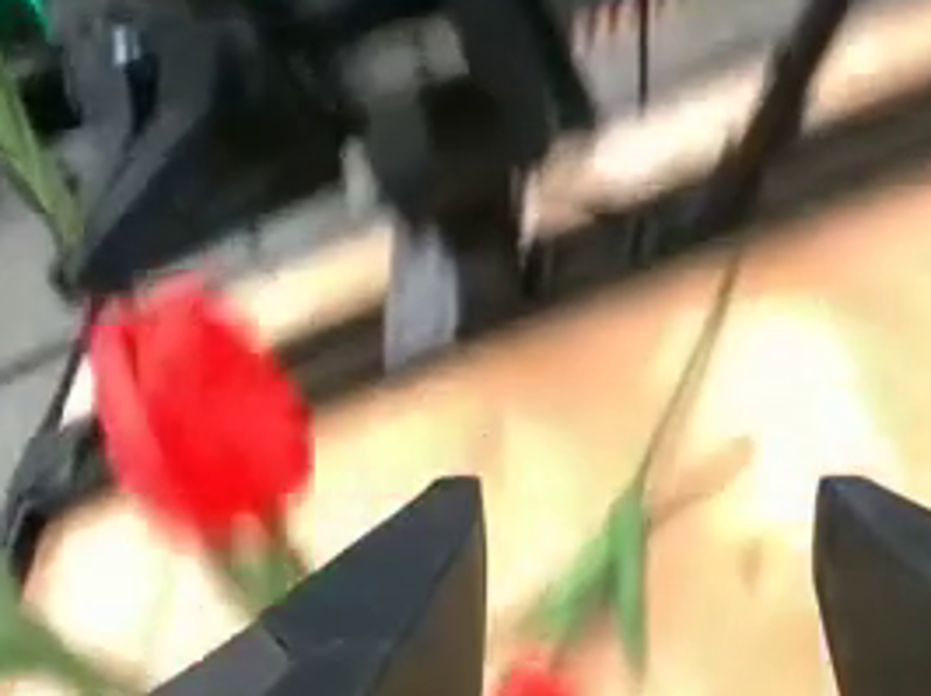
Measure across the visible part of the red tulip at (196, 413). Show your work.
Physical size ≈ 3.5 cm
Opposite edges: (123, 487), (261, 348)
Size in pixels = √((261 − 123)² + (487 − 348)²) = 196 px
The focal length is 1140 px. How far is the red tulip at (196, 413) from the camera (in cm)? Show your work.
Depth = focal length × physical size ÷ size in pixels = 1140 × 3.5 ÷ 196 = 20.4 cm
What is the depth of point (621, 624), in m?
0.52
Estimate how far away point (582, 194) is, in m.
0.77
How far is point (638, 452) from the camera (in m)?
0.60
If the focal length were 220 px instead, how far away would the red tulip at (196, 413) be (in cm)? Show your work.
Depth = focal length × physical size ÷ size in pixels = 220 × 3.5 ÷ 196 = 3.9 cm
